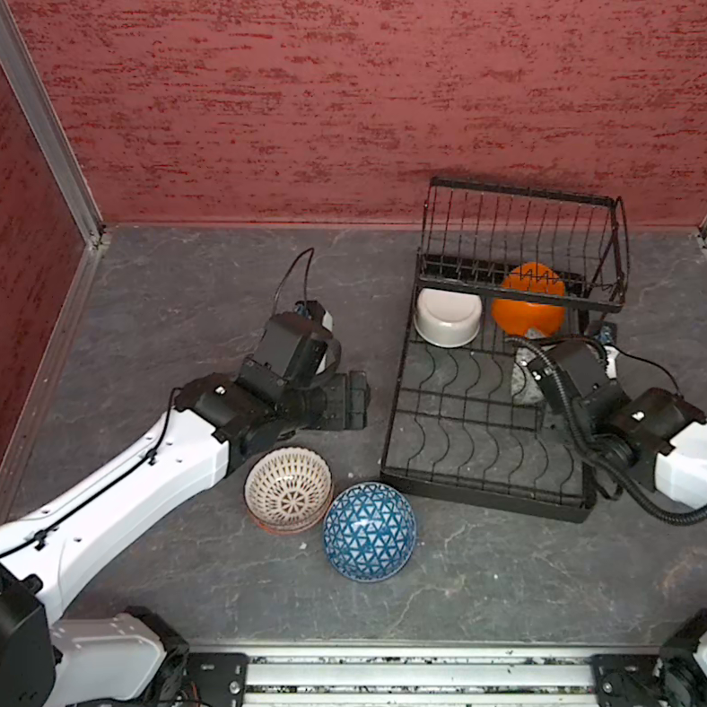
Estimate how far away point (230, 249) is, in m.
1.205
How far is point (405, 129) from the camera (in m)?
1.099
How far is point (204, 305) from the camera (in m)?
1.119
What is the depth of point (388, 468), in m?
0.911
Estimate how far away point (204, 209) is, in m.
1.247
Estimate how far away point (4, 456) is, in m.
0.991
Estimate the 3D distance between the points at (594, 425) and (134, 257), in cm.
89.8
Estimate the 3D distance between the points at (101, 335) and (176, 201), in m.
0.295
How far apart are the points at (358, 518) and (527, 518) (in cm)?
23.1
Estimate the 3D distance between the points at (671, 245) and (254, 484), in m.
0.877
